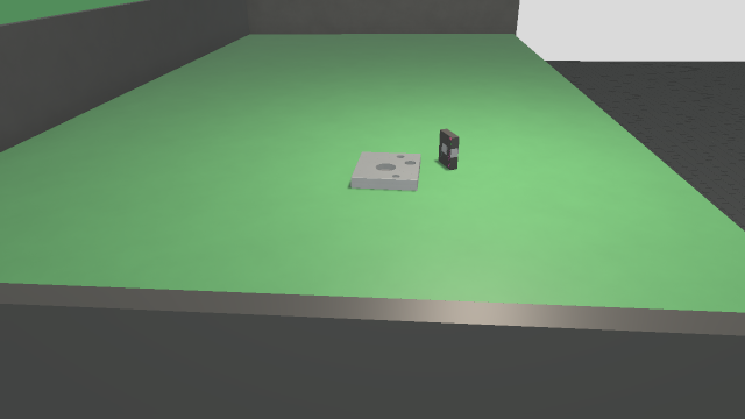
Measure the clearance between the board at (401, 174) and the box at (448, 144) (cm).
3 cm
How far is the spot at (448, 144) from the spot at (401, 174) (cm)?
10 cm
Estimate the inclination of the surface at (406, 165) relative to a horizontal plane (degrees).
3°
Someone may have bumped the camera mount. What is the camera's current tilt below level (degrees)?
27°
